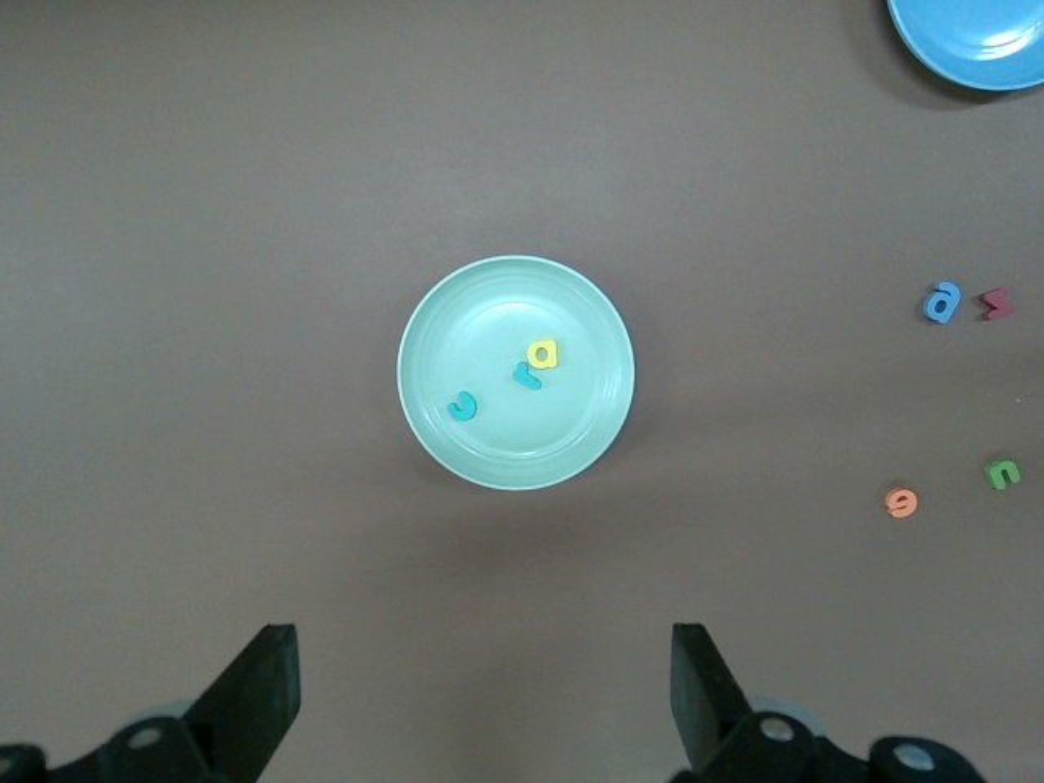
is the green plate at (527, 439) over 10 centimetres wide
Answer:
yes
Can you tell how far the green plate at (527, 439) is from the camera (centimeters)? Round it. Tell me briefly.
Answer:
Roughly 55 centimetres.
